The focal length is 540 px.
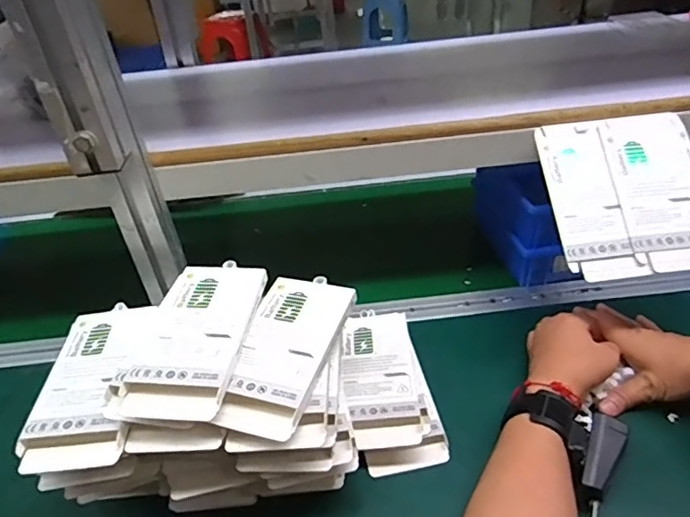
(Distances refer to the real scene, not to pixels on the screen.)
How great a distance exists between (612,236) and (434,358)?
20.9cm

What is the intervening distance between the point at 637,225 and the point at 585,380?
0.155m

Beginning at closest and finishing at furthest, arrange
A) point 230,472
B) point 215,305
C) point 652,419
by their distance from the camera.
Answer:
point 230,472, point 215,305, point 652,419

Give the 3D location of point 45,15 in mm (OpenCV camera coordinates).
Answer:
(-215, -174, 386)

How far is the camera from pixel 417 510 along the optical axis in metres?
0.473

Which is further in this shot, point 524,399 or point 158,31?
point 158,31

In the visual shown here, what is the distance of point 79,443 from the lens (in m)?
0.403

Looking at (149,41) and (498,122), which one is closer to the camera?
(498,122)

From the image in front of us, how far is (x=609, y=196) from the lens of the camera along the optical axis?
20.58 inches

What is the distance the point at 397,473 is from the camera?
1.597ft

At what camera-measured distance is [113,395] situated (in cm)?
41.7

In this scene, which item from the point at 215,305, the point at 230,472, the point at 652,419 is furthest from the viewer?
the point at 652,419

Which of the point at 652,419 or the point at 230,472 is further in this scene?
the point at 652,419

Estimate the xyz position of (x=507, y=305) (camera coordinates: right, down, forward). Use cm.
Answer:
(19.8, 5.7, 65.6)

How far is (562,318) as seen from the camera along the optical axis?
0.526 m

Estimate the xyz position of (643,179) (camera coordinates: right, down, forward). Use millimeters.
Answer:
(292, -77, 526)

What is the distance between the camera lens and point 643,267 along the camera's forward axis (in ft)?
1.632

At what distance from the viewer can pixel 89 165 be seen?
454 mm

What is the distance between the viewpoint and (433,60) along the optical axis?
0.763m

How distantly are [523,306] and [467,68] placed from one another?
350mm

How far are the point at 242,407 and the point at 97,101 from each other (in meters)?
0.269

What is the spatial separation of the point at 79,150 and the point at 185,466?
270 millimetres

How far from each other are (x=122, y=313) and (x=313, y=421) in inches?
8.72
